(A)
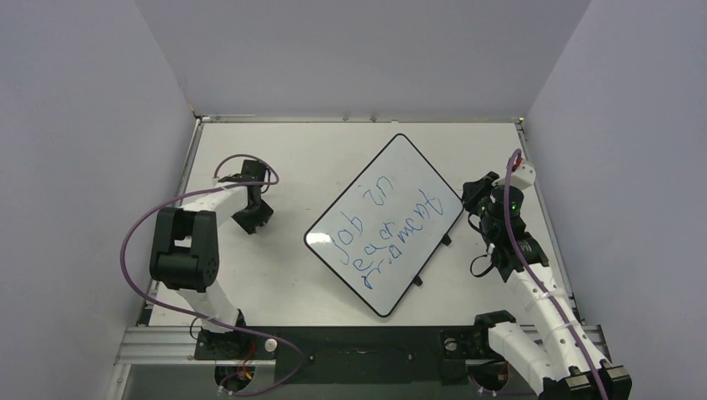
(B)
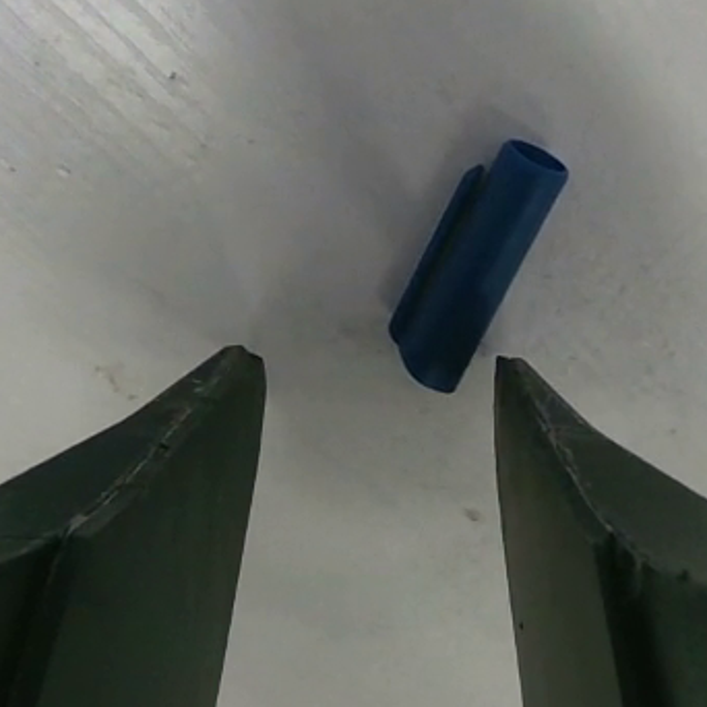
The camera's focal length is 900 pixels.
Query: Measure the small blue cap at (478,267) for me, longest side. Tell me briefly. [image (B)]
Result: Around 4 cm long.
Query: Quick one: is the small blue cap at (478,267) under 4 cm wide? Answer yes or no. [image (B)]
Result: Yes.
